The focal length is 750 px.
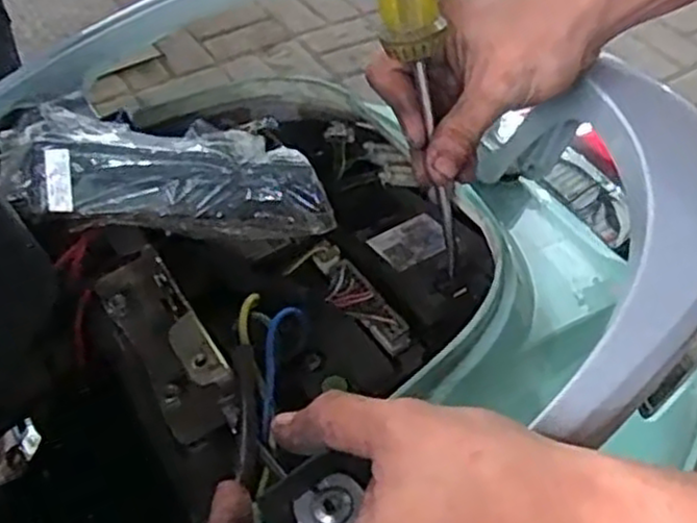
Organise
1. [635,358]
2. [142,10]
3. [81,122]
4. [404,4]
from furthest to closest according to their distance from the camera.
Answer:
[142,10]
[81,122]
[404,4]
[635,358]

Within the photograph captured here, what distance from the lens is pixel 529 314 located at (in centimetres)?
36.9

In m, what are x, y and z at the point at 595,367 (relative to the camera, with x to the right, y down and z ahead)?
(0.091, 0.039, 0.274)

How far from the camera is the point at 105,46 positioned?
1.550 ft

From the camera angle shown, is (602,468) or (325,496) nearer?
(602,468)

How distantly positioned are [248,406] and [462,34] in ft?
0.643

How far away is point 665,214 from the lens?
305mm

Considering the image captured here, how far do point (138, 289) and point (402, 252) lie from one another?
152 mm

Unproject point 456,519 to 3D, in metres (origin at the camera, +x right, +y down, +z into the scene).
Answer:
(0.031, 0.074, 0.214)

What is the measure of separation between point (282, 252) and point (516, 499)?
0.764 feet

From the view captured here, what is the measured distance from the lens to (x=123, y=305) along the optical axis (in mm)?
411

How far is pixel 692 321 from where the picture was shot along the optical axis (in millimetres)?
283

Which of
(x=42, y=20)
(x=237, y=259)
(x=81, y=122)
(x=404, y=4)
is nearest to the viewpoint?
(x=404, y=4)

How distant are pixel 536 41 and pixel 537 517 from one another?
0.215 metres

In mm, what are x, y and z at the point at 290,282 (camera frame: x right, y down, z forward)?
(-31, 11, 399)

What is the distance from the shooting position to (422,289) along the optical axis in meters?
0.415

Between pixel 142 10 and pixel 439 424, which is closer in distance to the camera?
pixel 439 424

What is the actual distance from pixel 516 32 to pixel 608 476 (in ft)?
0.675

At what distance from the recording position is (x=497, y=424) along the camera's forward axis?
235 millimetres

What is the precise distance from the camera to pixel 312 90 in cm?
46.4

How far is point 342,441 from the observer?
0.811 ft

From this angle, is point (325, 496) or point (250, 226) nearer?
point (325, 496)

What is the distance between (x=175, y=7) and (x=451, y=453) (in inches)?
14.07
